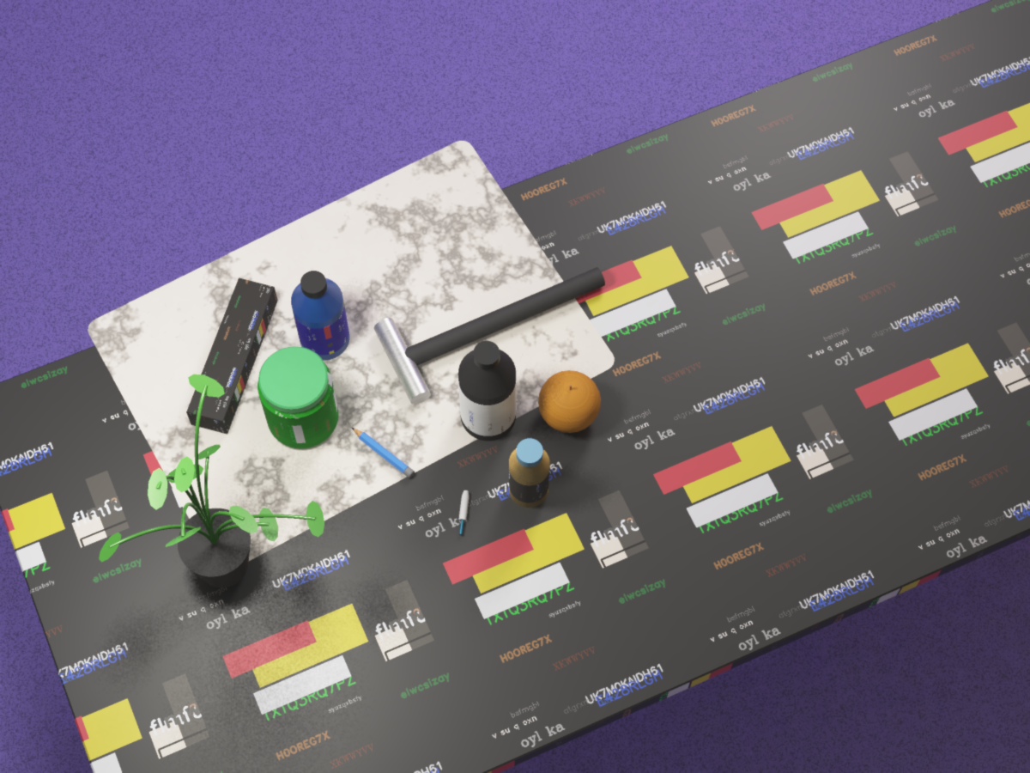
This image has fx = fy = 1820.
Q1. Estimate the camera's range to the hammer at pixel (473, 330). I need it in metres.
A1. About 2.22 m.

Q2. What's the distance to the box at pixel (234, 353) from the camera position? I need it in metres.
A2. About 2.19 m.

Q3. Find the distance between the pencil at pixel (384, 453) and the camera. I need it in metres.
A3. About 2.16 m.

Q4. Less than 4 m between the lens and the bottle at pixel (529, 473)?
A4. Yes.

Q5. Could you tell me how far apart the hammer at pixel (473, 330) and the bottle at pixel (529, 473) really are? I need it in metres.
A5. About 0.24 m.

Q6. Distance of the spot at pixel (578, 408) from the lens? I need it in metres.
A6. About 2.13 m.

